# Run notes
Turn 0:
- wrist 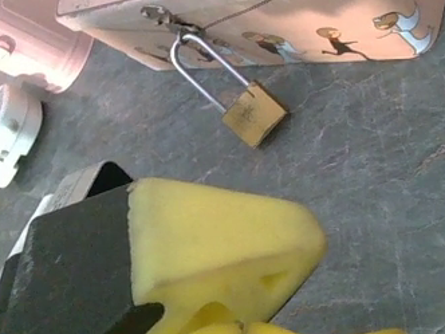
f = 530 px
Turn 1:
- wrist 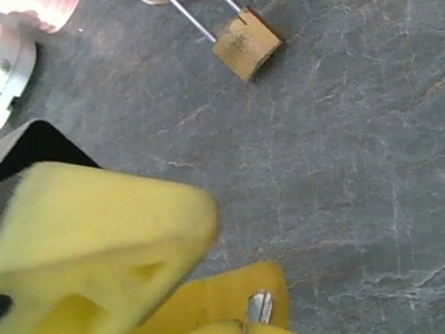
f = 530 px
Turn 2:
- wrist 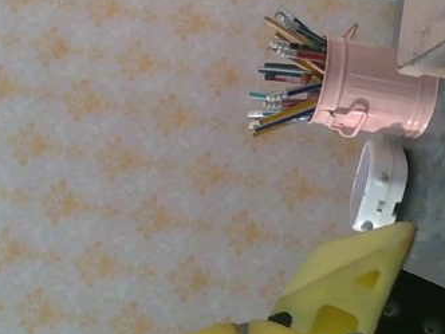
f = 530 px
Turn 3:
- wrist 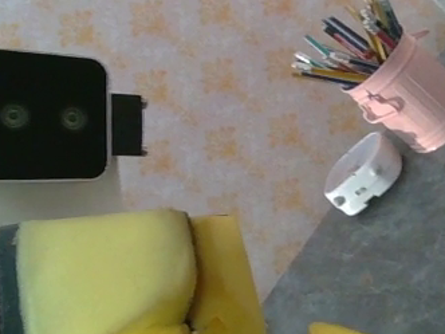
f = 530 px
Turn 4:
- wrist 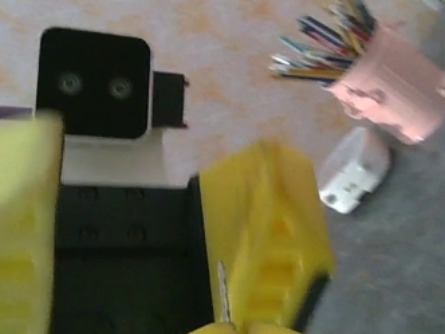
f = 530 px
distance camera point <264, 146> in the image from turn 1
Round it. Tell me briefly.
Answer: Point <264, 146> in the image from turn 1 sits about 10 inches away.
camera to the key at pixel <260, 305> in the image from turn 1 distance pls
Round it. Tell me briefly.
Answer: The camera is 4 inches from the key at pixel <260, 305> in the image from turn 1.
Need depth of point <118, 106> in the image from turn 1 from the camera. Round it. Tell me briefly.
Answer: About 15 inches from the camera.
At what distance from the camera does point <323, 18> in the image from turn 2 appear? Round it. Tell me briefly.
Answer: 30 inches or so.
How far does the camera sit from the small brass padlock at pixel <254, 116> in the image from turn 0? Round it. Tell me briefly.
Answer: It's about 11 inches away.
